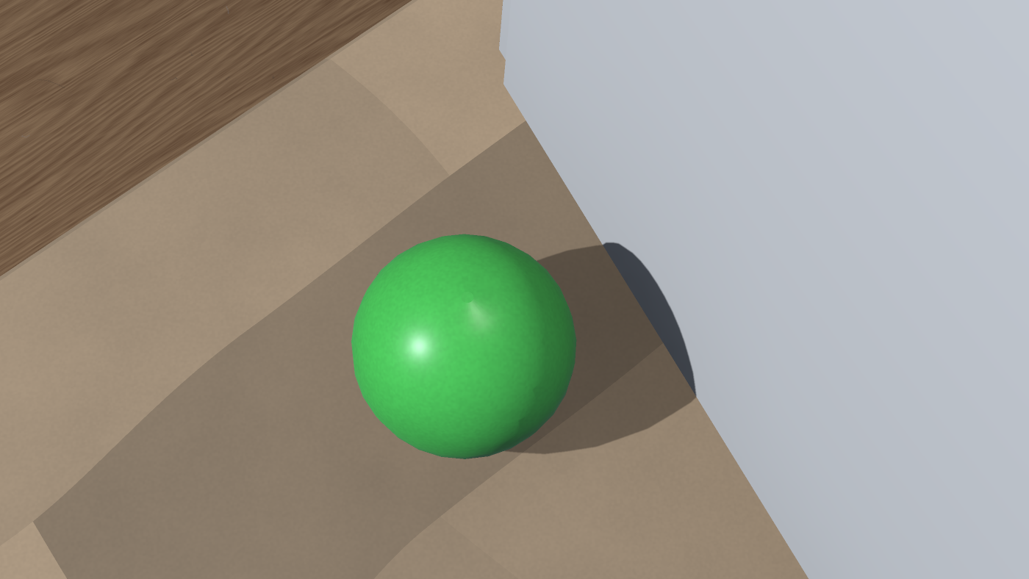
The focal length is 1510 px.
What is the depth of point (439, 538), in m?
0.29
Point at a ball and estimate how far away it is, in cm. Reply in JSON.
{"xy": [464, 346], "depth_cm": 26.7}
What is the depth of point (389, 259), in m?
0.32
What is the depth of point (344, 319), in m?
0.31
